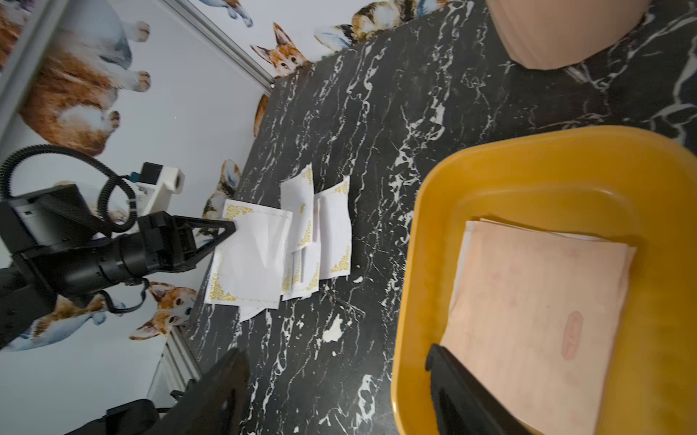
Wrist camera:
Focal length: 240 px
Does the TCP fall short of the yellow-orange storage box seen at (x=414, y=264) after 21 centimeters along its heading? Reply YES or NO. NO
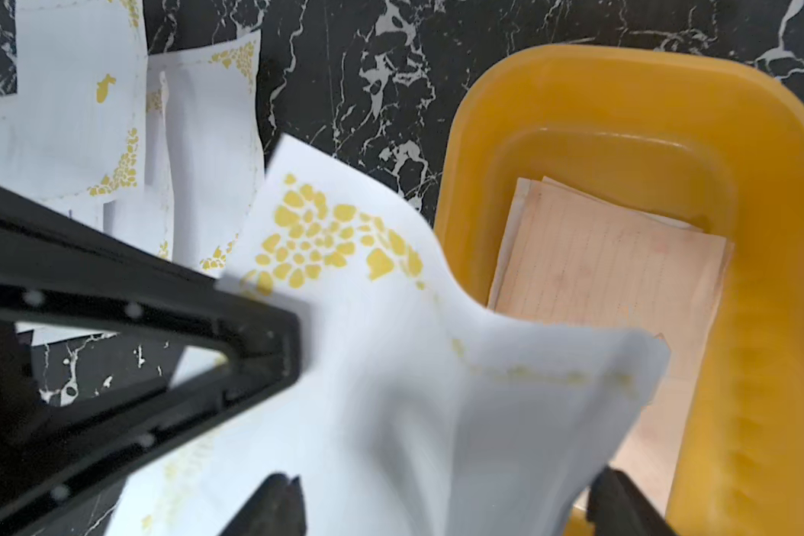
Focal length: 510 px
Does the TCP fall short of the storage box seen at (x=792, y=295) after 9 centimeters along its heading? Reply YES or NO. YES
